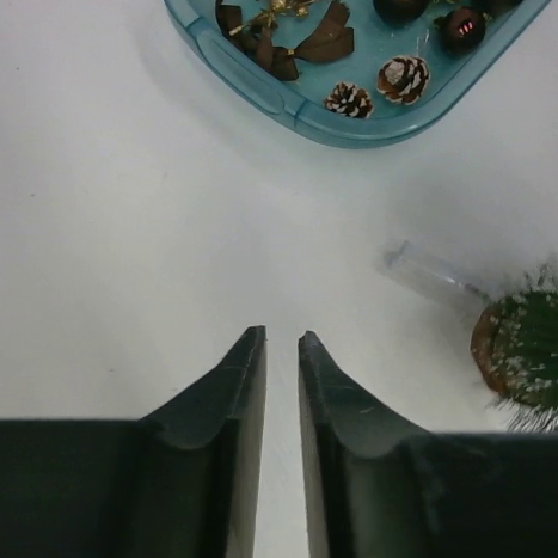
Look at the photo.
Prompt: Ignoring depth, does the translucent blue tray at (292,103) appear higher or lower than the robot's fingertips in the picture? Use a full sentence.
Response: The translucent blue tray at (292,103) is higher in the picture.

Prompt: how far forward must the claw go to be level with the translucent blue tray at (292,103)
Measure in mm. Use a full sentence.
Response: Measured along the approach axis, the fingertips are short of the translucent blue tray by 213 millimetres.

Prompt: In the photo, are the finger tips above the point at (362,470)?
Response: Yes.

